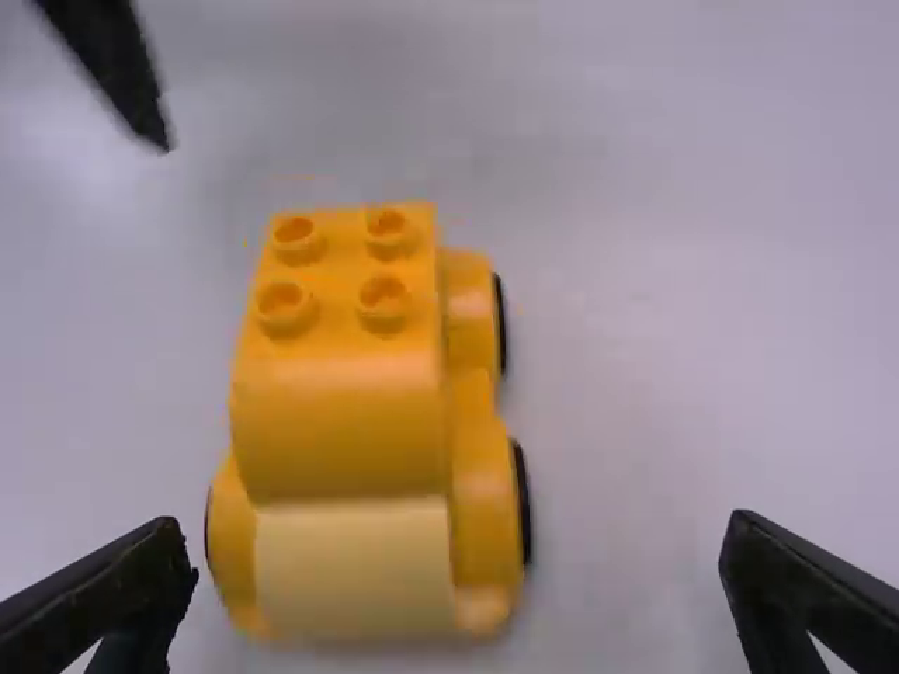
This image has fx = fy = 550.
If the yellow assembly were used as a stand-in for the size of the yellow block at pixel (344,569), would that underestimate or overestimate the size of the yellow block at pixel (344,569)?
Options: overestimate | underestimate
overestimate
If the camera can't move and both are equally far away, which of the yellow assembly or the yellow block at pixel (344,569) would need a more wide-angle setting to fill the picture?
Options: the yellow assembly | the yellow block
the yellow assembly
